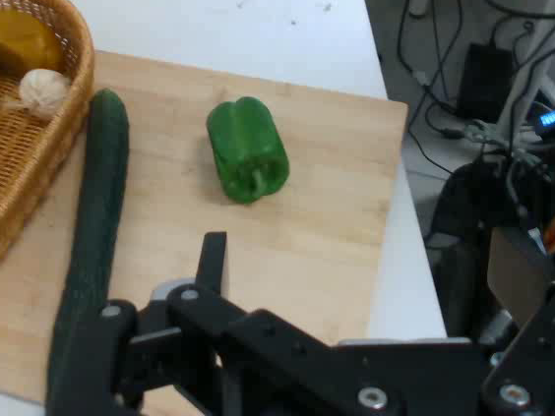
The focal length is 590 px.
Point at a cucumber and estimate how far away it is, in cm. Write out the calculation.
Position in the image: (86, 290)
Opposite edges: (71, 249), (112, 256)
Span in the image = sqrt((112 - 71)^2 + (256 - 249)^2) = 42 px
True span: about 3.3 cm
Distance from the camera = focal length * true span / span in the image = 590 * 3.3 / 42 = 46.4 cm
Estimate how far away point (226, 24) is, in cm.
69.8
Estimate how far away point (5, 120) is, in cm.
60.6
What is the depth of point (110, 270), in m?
0.51
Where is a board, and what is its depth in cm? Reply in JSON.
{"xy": [304, 244], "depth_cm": 52.3}
